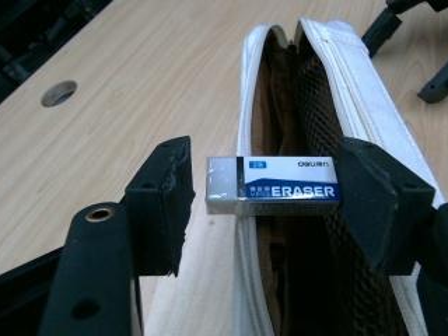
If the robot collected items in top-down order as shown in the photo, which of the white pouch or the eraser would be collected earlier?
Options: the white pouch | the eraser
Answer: the white pouch
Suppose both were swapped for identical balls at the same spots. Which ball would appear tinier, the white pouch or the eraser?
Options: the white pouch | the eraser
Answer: the white pouch
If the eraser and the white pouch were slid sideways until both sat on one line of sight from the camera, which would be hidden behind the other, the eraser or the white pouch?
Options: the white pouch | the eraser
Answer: the white pouch
